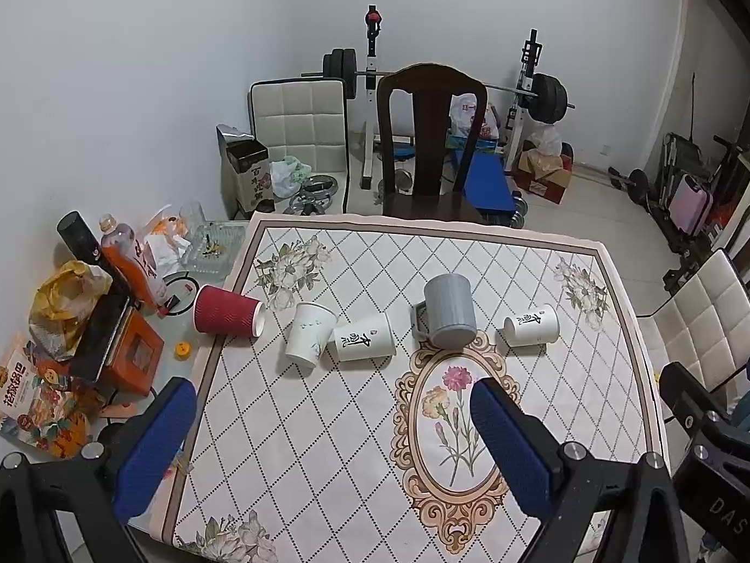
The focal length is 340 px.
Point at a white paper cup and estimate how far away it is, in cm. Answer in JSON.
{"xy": [308, 334], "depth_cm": 49.9}
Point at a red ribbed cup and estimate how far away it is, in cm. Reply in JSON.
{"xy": [228, 312], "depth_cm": 52.3}
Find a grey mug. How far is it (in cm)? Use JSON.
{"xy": [448, 312], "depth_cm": 48.9}
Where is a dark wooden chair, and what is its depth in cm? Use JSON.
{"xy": [429, 146], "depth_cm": 114.6}
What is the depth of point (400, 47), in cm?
165.5
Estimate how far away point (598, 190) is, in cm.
199.0
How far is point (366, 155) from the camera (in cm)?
218.3
